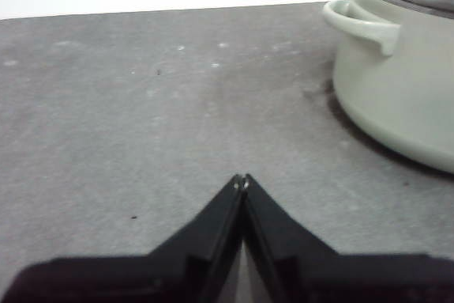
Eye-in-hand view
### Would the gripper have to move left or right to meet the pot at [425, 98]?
Right

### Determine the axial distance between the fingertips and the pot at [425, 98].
14.4 cm

